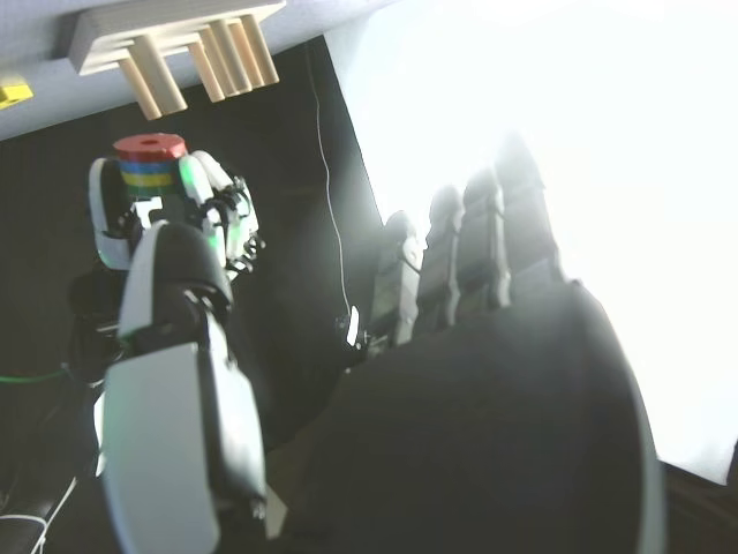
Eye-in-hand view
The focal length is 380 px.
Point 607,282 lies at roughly sixty centimetres from the camera.
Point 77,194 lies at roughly sixty-seven centimetres from the camera.
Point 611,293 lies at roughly sixty centimetres from the camera.
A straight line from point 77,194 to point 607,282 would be ninety-two centimetres long.
